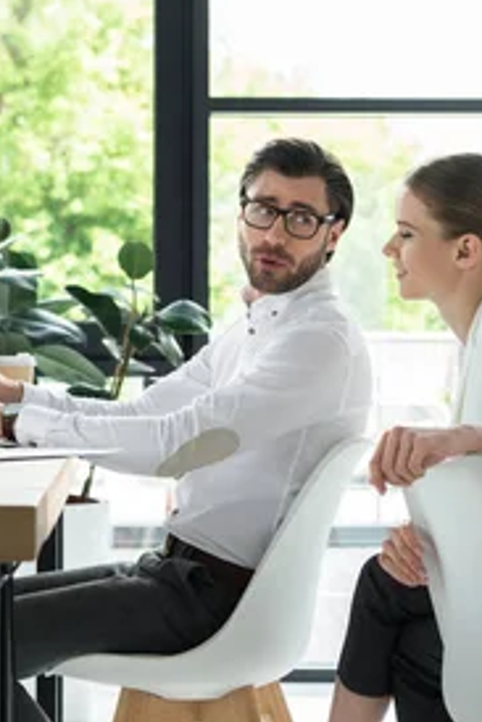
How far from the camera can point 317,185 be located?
2.95 metres

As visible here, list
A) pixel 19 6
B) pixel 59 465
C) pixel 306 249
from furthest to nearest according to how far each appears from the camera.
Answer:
pixel 19 6
pixel 306 249
pixel 59 465

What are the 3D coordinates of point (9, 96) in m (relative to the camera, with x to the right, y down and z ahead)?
(-0.60, -0.68, 4.62)

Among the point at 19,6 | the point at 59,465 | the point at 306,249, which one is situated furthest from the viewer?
the point at 19,6

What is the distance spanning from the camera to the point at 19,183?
4621 mm

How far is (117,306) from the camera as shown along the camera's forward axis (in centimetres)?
416

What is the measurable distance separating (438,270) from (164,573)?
0.64 metres

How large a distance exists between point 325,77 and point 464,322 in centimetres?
224

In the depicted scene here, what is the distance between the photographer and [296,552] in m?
2.65

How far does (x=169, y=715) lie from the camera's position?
273 cm

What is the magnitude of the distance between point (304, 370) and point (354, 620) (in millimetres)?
392

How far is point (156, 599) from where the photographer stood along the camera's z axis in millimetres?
2706

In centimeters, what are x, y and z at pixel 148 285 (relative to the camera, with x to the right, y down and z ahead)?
(-23, -19, 460)

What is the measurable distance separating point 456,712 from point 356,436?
597 millimetres

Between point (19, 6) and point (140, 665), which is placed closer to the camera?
point (140, 665)

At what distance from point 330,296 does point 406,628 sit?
0.61 m

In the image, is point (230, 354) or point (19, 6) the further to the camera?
point (19, 6)

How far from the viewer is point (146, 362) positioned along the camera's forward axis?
461 cm

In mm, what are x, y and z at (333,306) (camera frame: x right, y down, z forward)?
(147, -86, 2881)

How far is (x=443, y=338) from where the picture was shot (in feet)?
15.3

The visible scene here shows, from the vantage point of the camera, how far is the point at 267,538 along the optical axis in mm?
2774

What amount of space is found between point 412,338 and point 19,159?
111cm

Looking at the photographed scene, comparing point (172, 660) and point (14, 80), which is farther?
point (14, 80)
